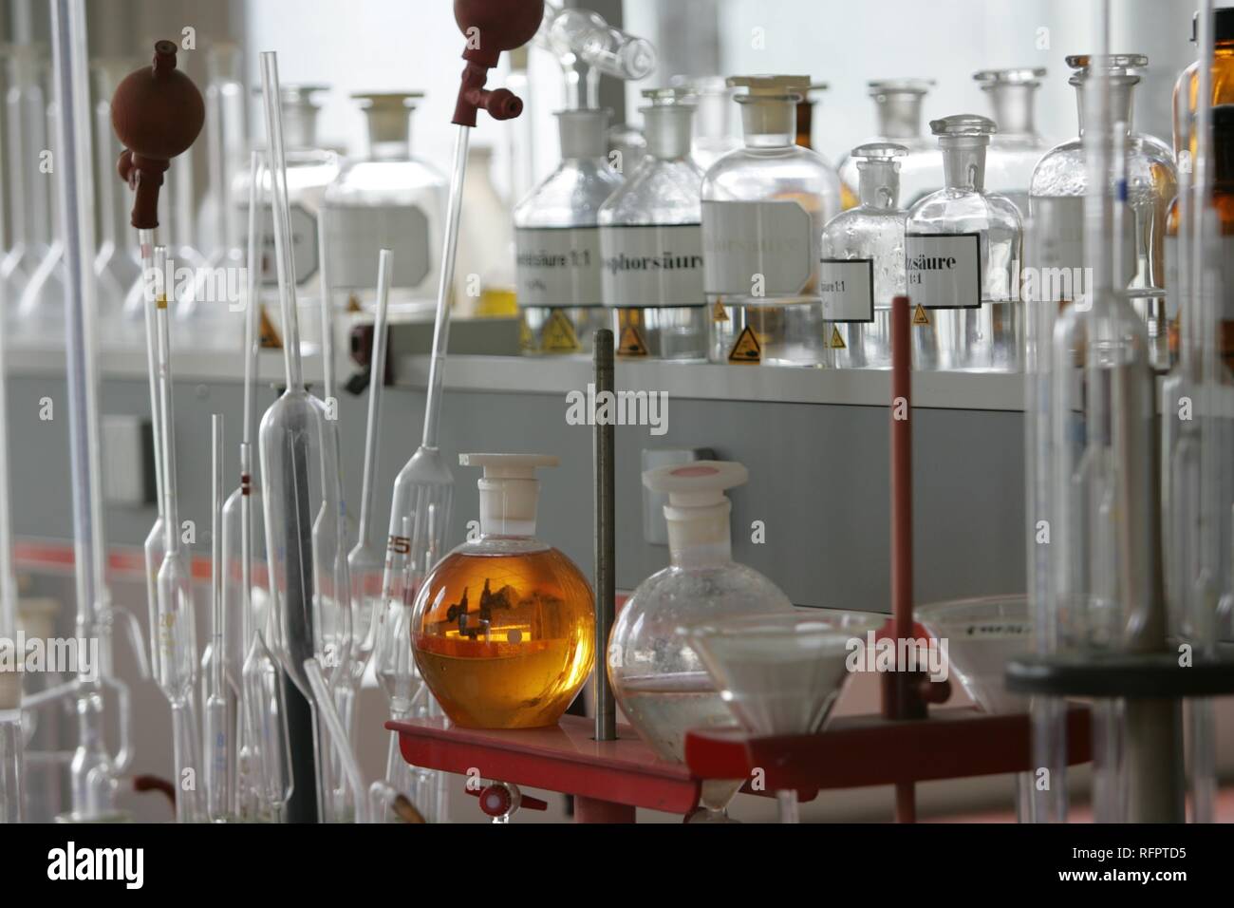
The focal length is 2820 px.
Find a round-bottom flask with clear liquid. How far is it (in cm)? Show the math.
Pixel: (683, 602)
Opposite edges: (657, 752), (714, 461)
Apparent size = √((714 − 657)² + (752 − 461)²) = 297 px
Physical size ≈ 16.4 cm
Distance from the camera = focal length × physical size / apparent size = 2820 × 16.4 / 297 = 155.7 cm
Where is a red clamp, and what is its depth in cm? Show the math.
Pixel: (504, 800)
Opposite edges: (467, 792), (547, 805)
Apparent size = √((547 − 467)² + (805 − 792)²) = 81 px
Physical size ≈ 4.7 cm
Distance from the camera = focal length × physical size / apparent size = 2820 × 4.7 / 81 = 163.6 cm
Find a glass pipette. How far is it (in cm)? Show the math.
Pixel: (297, 479)
Opposite edges: (267, 52), (322, 805)
Apparent size = √((322 − 267)² + (805 − 52)²) = 755 px
Physical size ≈ 46.5 cm
Distance from the camera = focal length × physical size / apparent size = 2820 × 46.5 / 755 = 173.7 cm
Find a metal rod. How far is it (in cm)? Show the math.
Pixel: (901, 541)
Opposite edges: (901, 296), (905, 820)
Apparent size = √((905 − 901)² + (820 − 296)²) = 524 px
Physical size ≈ 28.1 cm
Distance from the camera = focal length × physical size / apparent size = 2820 × 28.1 / 524 = 151.2 cm
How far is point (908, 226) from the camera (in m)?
1.734
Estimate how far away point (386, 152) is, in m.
2.212
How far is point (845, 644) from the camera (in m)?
1.460
